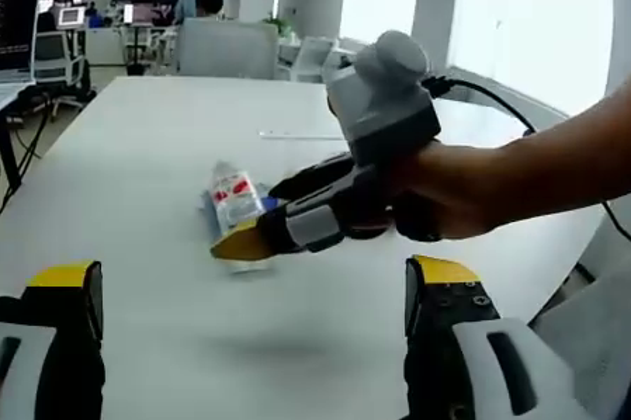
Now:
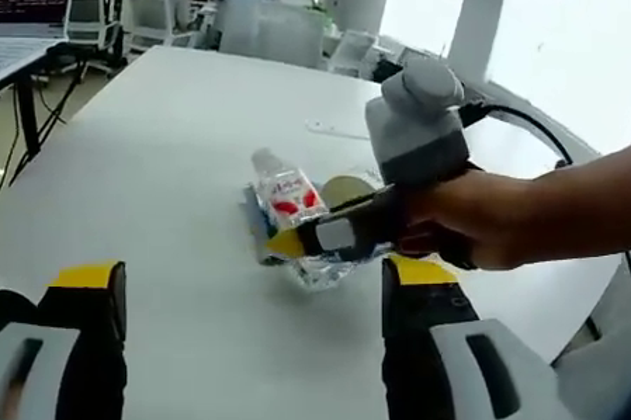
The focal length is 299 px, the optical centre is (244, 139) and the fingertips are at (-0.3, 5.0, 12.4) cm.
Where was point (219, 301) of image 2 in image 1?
[191, 297]
